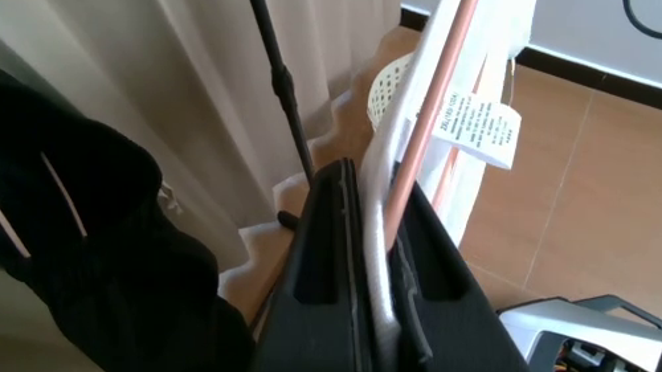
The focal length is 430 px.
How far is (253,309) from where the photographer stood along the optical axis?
4.332ft

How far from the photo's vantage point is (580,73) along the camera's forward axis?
150.5cm

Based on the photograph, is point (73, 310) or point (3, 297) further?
point (3, 297)

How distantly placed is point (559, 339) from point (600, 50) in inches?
38.23

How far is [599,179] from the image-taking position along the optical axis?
1.379 metres

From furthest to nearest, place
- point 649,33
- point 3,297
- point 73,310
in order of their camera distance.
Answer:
point 649,33, point 3,297, point 73,310

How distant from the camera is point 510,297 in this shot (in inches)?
49.15

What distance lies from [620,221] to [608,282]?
206mm

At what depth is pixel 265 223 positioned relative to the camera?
1438 mm

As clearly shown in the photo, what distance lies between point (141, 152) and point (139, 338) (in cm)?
20.4

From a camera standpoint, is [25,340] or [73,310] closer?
[73,310]

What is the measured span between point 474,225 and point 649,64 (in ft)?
2.433

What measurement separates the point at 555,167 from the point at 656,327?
0.593 metres

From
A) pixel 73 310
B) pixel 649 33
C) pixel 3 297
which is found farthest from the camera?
pixel 649 33

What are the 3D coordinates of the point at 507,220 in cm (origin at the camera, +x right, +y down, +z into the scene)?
(56.4, 11.0, 136.4)

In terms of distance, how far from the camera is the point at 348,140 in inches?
60.95

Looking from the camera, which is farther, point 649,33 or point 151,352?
point 649,33

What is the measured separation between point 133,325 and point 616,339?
1.031 meters

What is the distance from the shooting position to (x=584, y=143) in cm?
144.6

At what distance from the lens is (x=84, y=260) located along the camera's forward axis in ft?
1.037

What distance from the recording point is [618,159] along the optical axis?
1.399 m

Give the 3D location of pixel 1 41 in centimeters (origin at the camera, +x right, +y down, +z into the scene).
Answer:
(-36.6, -16.1, 47.5)

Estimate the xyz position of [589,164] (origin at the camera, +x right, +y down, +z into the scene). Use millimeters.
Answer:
(854, -70, 1409)
